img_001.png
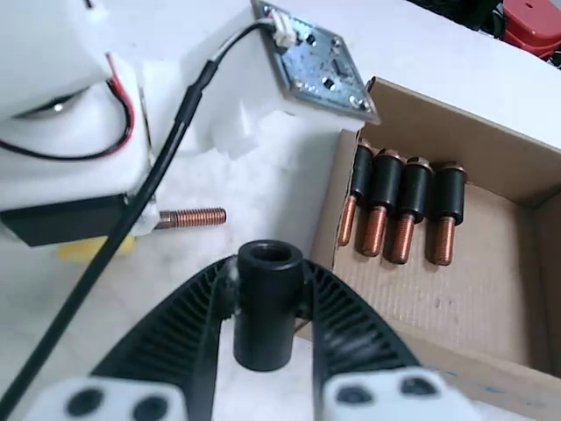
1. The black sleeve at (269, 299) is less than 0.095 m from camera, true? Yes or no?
No
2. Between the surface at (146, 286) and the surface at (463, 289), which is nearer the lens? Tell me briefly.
Going with the surface at (146, 286).
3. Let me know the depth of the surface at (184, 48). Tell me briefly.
Estimated at 0.278 m.
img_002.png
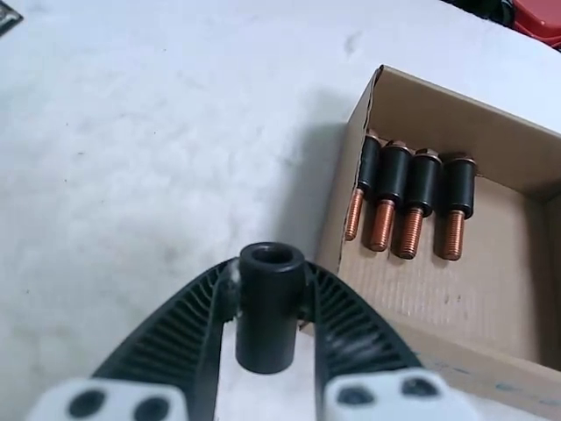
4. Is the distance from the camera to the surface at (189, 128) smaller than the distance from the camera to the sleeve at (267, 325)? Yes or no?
No
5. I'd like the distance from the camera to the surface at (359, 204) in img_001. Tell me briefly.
It's about 0.249 m away.
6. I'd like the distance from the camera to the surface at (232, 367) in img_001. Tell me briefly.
I'd estimate 0.188 m.
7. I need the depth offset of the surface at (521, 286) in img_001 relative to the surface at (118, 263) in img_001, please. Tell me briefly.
Close to 0.050 m.
